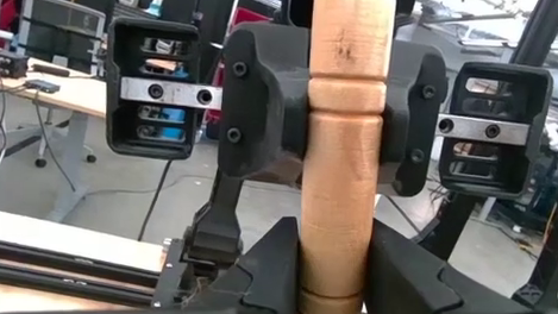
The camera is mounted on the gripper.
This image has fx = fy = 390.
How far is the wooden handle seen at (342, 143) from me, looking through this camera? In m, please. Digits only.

0.08

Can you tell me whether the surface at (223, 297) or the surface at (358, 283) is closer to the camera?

surface at (223, 297)

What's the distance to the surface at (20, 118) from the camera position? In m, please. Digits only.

3.12

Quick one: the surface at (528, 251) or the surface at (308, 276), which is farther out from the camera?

surface at (528, 251)

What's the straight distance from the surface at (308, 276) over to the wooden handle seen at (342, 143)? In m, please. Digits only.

0.03

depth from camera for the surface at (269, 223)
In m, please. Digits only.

3.11

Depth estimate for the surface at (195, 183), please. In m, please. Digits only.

3.43

